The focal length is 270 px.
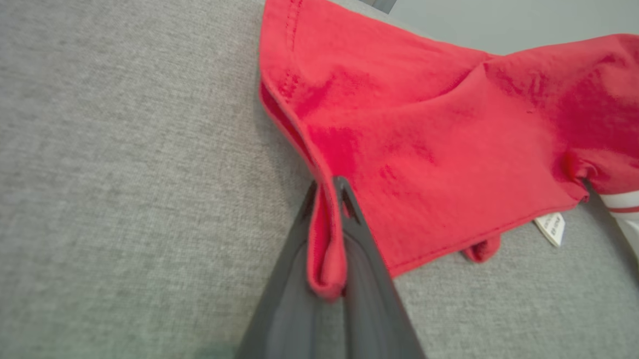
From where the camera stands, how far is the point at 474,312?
97mm

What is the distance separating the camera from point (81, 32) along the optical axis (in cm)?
9.3

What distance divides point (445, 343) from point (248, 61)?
13.5cm

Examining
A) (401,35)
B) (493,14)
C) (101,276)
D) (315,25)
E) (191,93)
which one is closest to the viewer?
(101,276)

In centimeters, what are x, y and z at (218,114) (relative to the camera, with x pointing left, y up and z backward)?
(3.7, 2.4, -9.8)

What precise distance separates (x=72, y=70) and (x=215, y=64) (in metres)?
0.048

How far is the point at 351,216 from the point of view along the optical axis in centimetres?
8.2

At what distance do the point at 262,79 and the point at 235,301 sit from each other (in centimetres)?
8.2

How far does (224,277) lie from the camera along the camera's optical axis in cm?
7.3

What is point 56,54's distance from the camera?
8.5 centimetres

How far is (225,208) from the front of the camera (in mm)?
82

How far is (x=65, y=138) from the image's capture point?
74 mm

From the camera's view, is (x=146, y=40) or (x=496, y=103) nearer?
(x=146, y=40)

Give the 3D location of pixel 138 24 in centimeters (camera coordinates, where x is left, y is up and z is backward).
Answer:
(7.5, 6.4, -10.6)

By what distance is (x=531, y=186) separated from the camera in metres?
0.140

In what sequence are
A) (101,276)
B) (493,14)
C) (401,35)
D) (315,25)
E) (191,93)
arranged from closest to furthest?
1. (101,276)
2. (191,93)
3. (315,25)
4. (401,35)
5. (493,14)

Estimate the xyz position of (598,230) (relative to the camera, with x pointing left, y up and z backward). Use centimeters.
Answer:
(-18.4, -3.4, -16.7)

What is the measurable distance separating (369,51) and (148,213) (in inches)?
5.30

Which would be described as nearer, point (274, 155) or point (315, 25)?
point (274, 155)

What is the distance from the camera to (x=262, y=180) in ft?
0.299

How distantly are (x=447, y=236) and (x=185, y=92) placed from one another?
0.370ft

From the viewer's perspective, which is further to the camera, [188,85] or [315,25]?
[315,25]

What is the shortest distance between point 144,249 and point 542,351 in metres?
0.145
